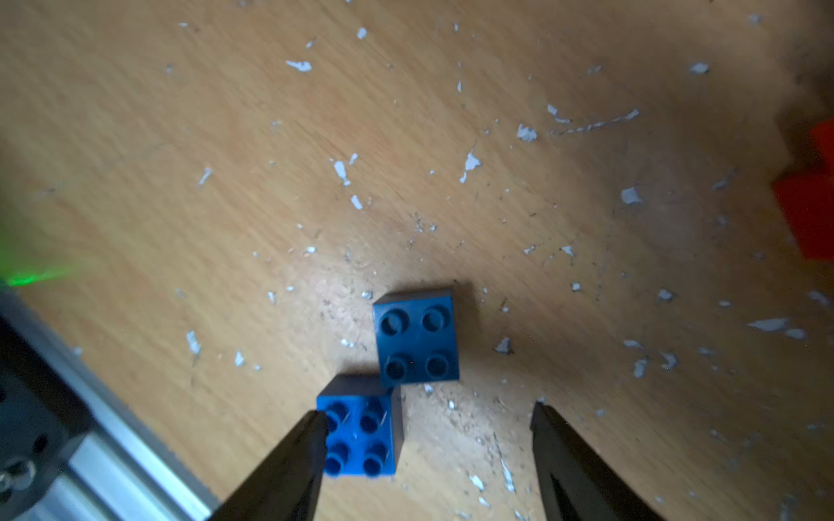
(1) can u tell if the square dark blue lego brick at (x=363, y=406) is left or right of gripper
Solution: Left
